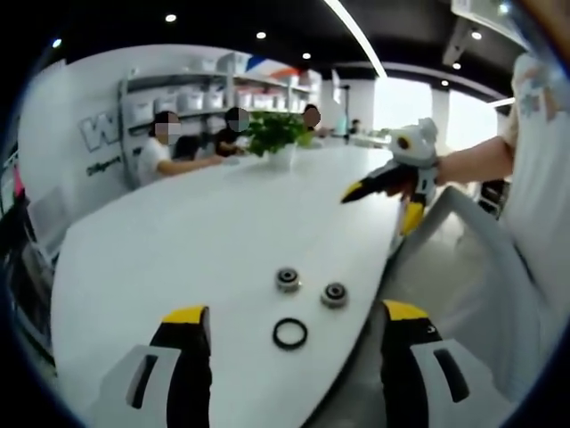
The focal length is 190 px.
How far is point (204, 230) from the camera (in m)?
0.448
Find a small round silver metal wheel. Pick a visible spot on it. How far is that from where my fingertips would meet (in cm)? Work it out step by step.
Where the fingertips would meet: pixel (296, 308), depth ≈ 11.6 cm
Small round silver metal wheel: pixel (288, 281), depth ≈ 28.8 cm
Ahead = object depth - fingertip depth = 28.8 - 11.6 = 17.2 cm
Right of the fingertips ≈ -0.9 cm
Down from the fingertips ≈ 3.9 cm
Total distance = √(ahead² + right² + down²) = √(17.2² + (-0.9)² + 3.9²) = 17.7 cm
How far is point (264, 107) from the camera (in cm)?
279.2
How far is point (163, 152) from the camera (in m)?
1.022
